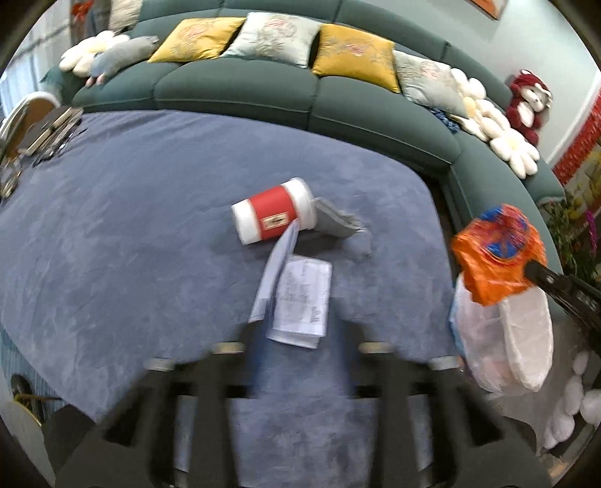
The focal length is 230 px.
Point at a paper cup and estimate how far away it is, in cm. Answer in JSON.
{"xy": [263, 216], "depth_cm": 26.1}
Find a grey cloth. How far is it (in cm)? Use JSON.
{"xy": [126, 263], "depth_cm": 23.8}
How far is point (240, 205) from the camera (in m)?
0.26
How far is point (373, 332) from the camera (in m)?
0.26
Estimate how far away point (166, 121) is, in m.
0.41
